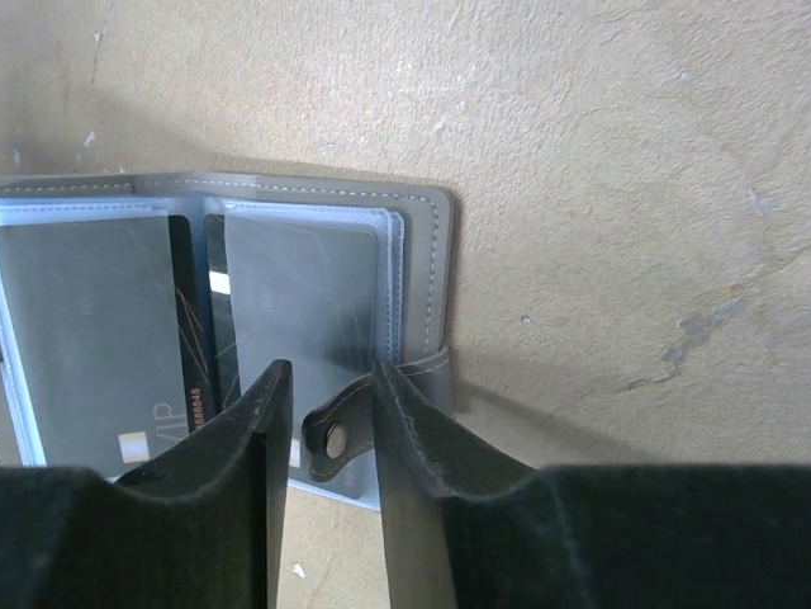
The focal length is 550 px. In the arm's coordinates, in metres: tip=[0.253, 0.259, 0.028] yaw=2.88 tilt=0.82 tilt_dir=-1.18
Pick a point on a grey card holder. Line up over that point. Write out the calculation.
Grey card holder: at (422, 203)
Going straight down, the gripper lands at: (350, 359)
Error right in the picture ≈ 0.017 m
Error up in the picture ≈ 0.044 m
Picture right, in the arm's axes = (cos(yaw), sin(yaw)) = (cos(2.88), sin(2.88)) = (-0.966, 0.259)
Picture up, in the arm's axes = (-sin(yaw), cos(yaw)) = (-0.259, -0.966)
Move = error right × picture right + error up × picture up = 0.017 × (-0.966, 0.259) + 0.044 × (-0.259, -0.966) = (-0.028, -0.038) m
Target = tip + move = (0.253, 0.259) + (-0.028, -0.038) = (0.225, 0.221) m
Distance to move = √((-0.028)² + (-0.038)²) = 0.047 m
Lined up to begin with (within 0.02 m)? 0.047 ≥ 0.02, so no
